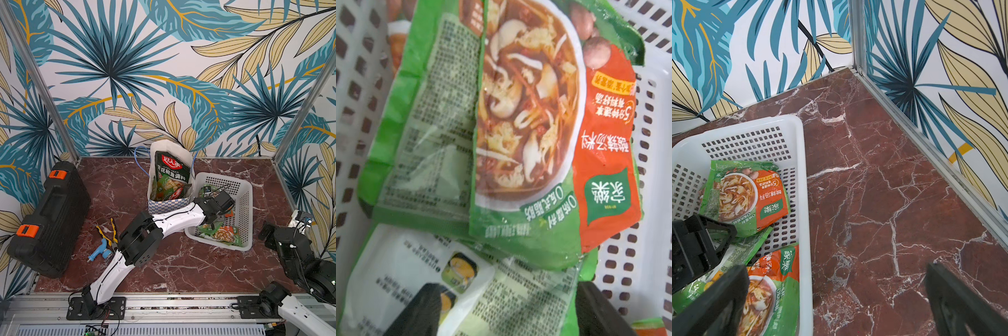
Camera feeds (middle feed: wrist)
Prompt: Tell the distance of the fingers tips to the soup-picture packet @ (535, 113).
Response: around 3.1 inches

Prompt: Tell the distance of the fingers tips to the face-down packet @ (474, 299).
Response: around 1.5 inches

